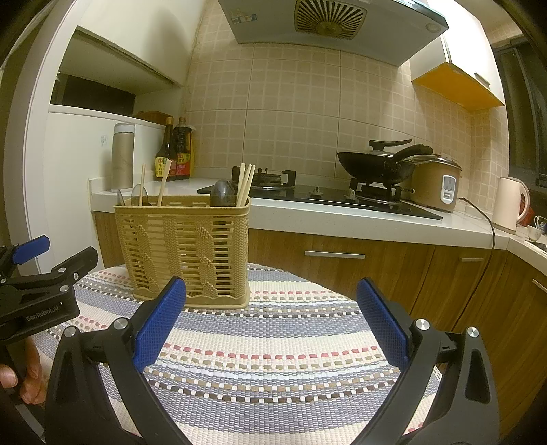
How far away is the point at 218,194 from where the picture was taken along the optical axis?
27.1 cm

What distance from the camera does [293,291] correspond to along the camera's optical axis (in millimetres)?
318

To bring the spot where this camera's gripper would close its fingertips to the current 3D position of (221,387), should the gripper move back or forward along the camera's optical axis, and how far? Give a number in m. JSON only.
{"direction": "forward", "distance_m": 0.022}

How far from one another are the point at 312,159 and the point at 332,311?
80.6cm

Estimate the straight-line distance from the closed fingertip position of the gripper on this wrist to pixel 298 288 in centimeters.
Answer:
21.2

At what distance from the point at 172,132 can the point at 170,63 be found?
0.368 meters

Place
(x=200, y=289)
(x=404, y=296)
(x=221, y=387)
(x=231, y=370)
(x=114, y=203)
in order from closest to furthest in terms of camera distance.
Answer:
(x=221, y=387), (x=231, y=370), (x=200, y=289), (x=114, y=203), (x=404, y=296)

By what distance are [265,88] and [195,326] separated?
1.006m

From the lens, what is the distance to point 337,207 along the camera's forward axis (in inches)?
18.64

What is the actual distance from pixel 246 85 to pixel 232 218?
3.025 feet

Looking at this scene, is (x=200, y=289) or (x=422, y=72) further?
(x=422, y=72)

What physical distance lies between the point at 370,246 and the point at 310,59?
946 mm

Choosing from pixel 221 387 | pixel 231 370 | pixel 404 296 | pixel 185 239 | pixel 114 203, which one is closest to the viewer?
pixel 221 387

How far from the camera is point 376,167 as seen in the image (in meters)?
0.604

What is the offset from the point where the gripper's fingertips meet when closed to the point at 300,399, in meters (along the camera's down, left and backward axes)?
(0.127, -0.025, -0.014)

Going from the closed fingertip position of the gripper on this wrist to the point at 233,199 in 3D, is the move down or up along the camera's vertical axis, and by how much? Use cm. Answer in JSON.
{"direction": "up", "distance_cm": 6.9}

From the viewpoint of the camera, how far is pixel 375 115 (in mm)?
864

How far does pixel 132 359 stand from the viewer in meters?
0.045

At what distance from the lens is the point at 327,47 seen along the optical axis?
77.0 centimetres

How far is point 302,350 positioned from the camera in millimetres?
206

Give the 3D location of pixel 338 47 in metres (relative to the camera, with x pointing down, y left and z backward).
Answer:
(-0.883, -0.331, -0.748)

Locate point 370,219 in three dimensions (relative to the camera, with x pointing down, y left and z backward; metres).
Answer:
(-0.008, -0.208, -0.415)

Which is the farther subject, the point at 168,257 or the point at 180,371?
the point at 168,257

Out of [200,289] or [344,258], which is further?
[344,258]

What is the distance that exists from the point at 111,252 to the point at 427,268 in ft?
3.014

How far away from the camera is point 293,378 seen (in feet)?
0.552

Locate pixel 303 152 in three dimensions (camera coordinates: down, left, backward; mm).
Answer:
(-330, -141, -943)
